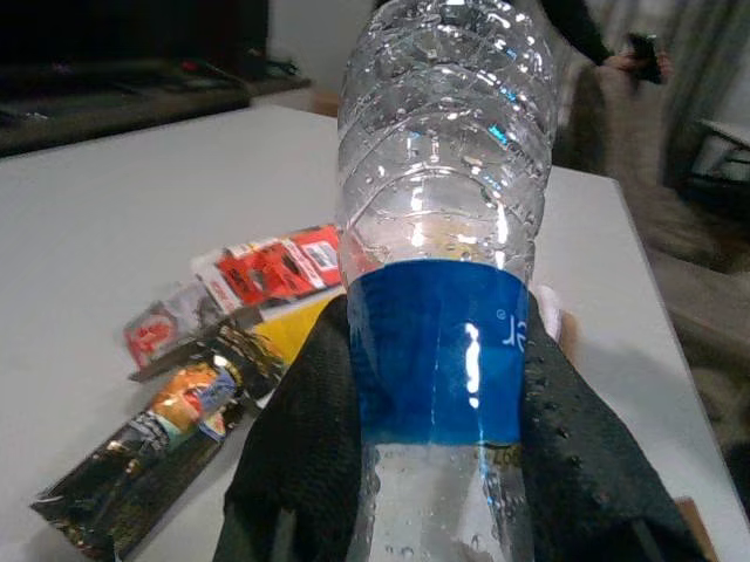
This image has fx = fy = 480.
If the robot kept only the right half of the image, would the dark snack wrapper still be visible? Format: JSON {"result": "no"}
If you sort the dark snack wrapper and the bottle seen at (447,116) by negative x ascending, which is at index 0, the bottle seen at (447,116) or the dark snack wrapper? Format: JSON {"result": "the bottle"}
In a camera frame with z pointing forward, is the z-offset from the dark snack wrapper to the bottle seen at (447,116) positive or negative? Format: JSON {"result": "negative"}
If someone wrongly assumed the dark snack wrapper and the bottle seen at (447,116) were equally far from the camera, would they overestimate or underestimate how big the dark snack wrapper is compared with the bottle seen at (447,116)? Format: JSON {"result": "underestimate"}
